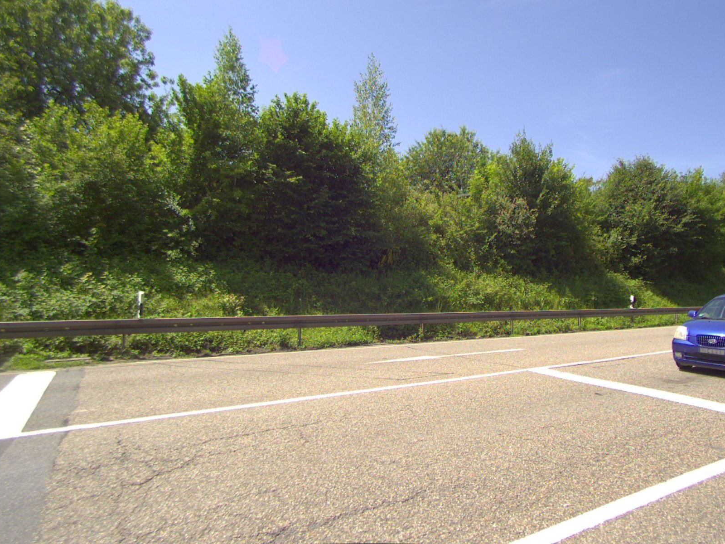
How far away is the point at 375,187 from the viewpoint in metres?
15.6

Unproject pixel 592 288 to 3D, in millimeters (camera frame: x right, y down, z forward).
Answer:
(11238, 746, 21454)

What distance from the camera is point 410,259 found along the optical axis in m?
18.4

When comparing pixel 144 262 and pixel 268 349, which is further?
pixel 144 262

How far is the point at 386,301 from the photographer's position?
15093mm

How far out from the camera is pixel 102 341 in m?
10.2

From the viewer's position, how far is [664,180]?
2690 centimetres

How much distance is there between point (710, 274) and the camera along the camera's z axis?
1271 inches

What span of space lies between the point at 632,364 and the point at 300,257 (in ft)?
35.5

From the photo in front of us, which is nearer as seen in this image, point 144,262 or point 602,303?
point 144,262

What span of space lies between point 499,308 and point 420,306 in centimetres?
404

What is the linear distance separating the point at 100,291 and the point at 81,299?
0.44 meters

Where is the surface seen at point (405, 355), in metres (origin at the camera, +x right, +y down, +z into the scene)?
(0.92, 1.70, 9.43)

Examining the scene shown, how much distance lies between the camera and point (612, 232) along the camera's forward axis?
25325 mm

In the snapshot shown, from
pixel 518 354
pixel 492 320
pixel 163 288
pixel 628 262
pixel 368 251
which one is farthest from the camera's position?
pixel 628 262

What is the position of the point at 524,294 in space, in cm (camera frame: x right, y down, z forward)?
(693, 93, 1894)

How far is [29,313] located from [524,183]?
1922 cm

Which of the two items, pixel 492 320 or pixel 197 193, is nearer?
pixel 197 193

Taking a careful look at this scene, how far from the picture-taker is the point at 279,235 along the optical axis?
52.4 ft

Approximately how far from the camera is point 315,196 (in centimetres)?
1477

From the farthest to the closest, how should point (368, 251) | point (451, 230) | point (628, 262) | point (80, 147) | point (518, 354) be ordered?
1. point (628, 262)
2. point (451, 230)
3. point (368, 251)
4. point (80, 147)
5. point (518, 354)

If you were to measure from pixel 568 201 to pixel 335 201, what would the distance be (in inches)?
497

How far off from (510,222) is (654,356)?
1271 centimetres
